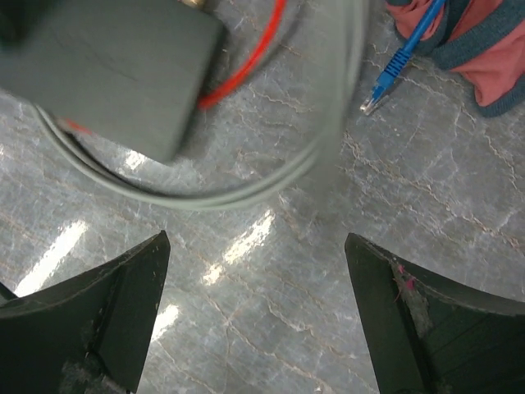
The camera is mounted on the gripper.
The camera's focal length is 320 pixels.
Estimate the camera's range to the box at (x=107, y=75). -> 21.9 cm
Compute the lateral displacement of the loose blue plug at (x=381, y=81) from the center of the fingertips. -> 8.4 cm to the right
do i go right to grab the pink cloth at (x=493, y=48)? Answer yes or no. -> yes
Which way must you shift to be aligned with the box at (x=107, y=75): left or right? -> left
